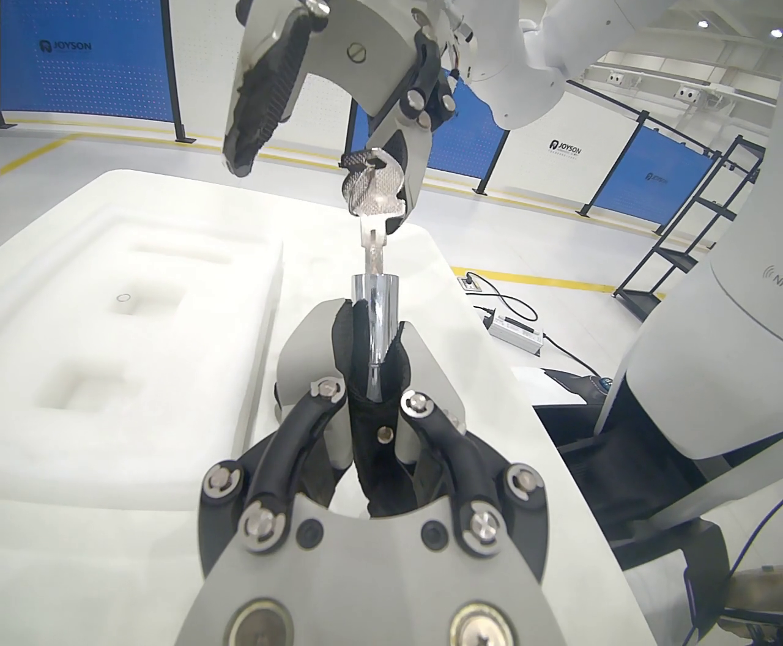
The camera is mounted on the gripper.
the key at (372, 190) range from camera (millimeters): 116
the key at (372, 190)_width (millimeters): 24
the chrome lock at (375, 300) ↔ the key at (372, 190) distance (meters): 0.05
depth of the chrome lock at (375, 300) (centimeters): 11
